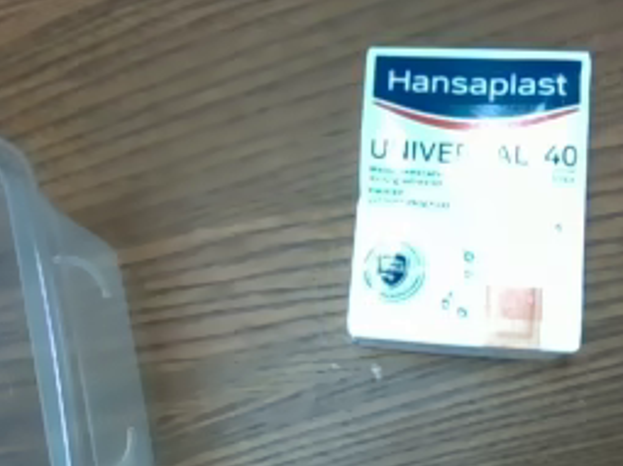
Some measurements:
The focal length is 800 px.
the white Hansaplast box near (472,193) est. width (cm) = 7.8
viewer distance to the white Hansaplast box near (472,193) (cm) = 27.9
